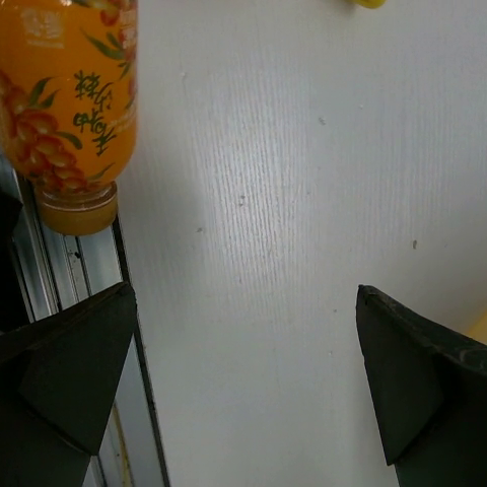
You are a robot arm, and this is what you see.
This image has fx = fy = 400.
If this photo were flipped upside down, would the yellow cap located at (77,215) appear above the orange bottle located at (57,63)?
yes
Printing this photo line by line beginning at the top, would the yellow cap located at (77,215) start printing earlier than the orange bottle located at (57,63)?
no
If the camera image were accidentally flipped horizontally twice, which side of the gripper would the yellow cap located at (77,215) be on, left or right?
left
